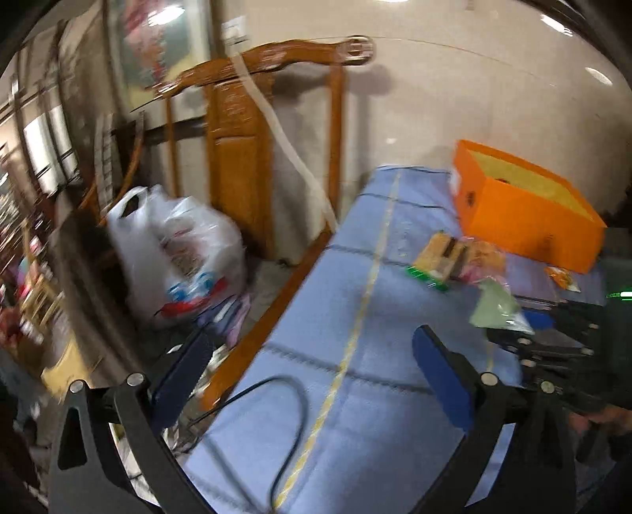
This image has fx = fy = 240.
**Question:** is the cracker pack located at (439, 257) nearer to camera compared to the wooden chair located at (236, 157)
(yes/no)
**Answer:** Yes

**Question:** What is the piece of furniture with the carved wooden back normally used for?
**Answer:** Sitting on

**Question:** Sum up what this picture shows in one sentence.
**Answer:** A gripper reaches over a blue-covered table with small packets and an open orange box on it, beside a carved wooden chair.

**Question:** distance from camera to the blue-clothed table located at (355, 300)? Use centimetres.
**Answer:** 27.3

**Question:** How much distance lies between the blue-clothed table located at (355, 300) and the white plastic bag located at (177, 253), point to point? Use centimetres.
**Answer:** 43.1

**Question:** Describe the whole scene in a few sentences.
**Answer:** A blue cloth with a yellow stripe covers a table that holds an orange box and several small packets, with black gripper jaws in the foreground. A carved wooden chair stands beside the table, with a full white plastic bag near it. Behind them is a shiny beige wall with a framed picture, and the left side of the room looks cluttered.

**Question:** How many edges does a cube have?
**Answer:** A cube has twelve edges.

